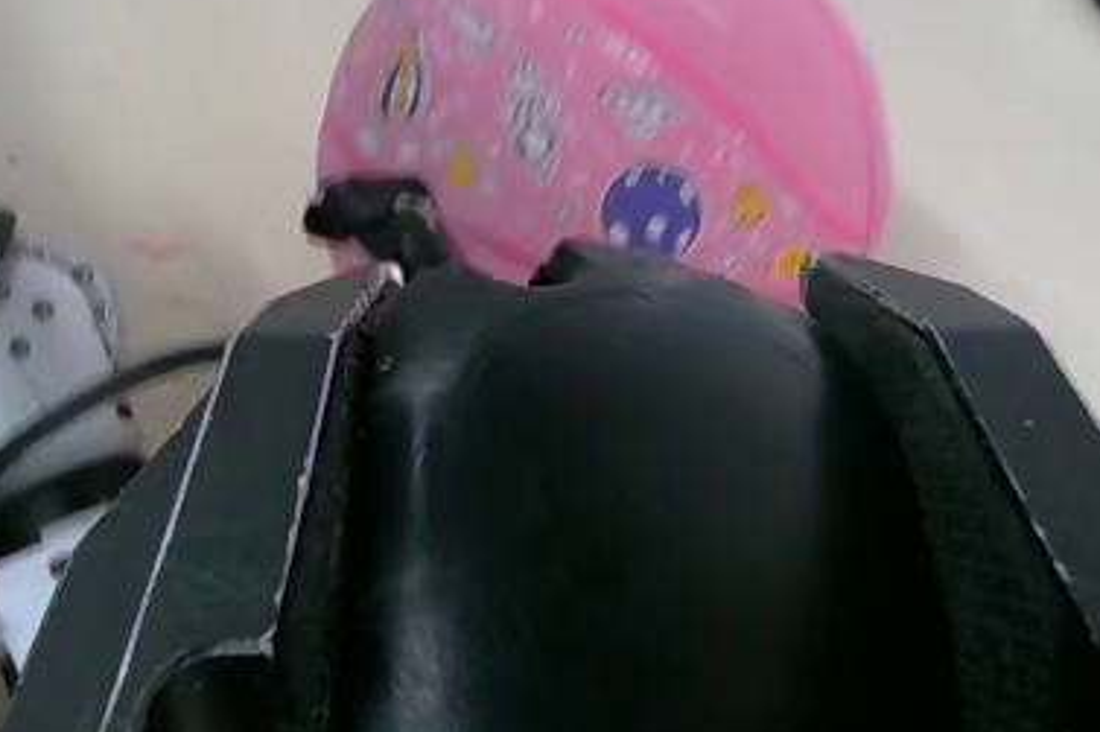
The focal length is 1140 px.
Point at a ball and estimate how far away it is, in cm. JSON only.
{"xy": [587, 88], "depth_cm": 29.2}
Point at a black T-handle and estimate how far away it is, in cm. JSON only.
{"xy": [582, 555], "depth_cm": 6.8}
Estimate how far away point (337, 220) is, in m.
0.29
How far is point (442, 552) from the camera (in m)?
0.07
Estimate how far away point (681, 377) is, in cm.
7.5
